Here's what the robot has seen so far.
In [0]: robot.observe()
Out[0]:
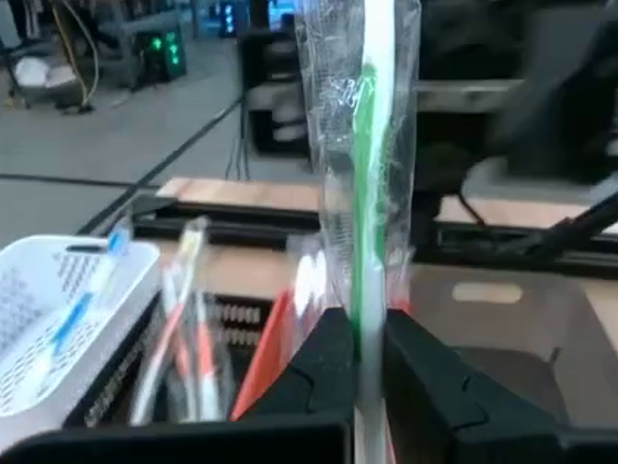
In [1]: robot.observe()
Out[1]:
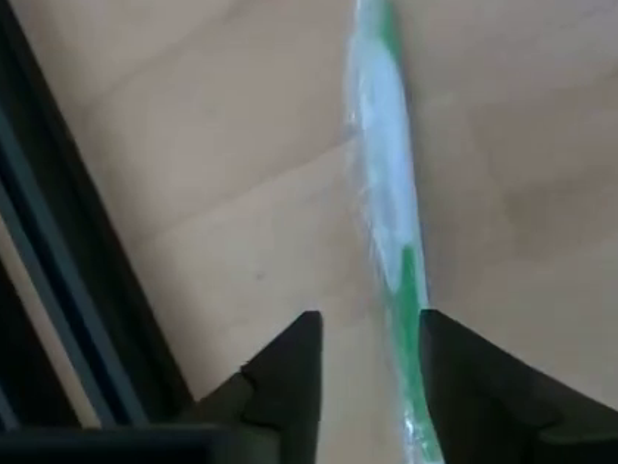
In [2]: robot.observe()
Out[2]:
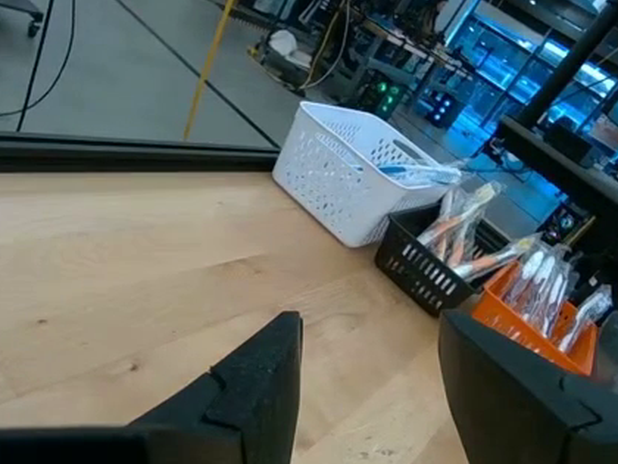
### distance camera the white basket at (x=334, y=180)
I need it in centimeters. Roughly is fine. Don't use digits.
forty-seven centimetres

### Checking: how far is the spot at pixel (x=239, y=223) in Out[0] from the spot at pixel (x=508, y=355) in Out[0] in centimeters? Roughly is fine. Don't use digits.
thirty-six centimetres

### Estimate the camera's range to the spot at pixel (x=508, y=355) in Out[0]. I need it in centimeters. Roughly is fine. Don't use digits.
forty-two centimetres

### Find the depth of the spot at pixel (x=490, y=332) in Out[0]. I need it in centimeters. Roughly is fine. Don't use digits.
forty-one centimetres

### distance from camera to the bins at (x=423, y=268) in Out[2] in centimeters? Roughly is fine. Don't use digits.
forty-four centimetres

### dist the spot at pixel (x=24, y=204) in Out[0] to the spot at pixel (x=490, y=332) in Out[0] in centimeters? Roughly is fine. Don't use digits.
two hundred eighty-seven centimetres

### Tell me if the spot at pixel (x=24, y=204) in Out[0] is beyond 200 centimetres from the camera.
yes

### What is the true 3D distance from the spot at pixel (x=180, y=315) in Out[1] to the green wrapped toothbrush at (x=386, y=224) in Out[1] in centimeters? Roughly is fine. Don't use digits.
eight centimetres

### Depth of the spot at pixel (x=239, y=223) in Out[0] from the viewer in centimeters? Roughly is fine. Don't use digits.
sixty-two centimetres

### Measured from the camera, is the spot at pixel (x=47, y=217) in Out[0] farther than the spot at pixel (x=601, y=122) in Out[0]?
yes

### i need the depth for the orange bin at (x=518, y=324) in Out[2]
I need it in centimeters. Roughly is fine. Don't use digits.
forty-one centimetres

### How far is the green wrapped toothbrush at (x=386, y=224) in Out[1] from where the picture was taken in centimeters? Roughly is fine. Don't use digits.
twelve centimetres

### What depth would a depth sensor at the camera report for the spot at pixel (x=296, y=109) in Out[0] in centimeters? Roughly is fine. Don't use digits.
twenty-two centimetres

